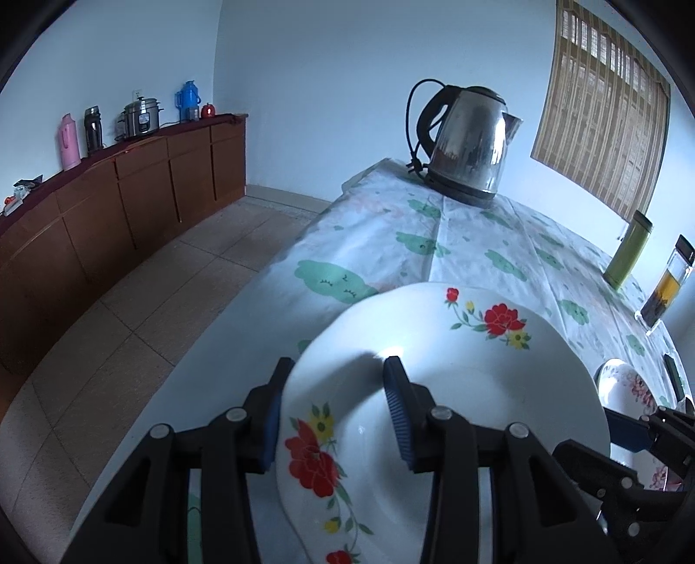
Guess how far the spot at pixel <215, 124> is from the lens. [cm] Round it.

~148 centimeters

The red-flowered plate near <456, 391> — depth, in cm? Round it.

~13 centimeters

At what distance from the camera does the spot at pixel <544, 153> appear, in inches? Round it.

~46 inches

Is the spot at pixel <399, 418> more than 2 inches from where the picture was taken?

yep

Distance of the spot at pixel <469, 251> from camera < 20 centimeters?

nope

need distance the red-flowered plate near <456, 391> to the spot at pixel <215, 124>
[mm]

~2117 millimeters

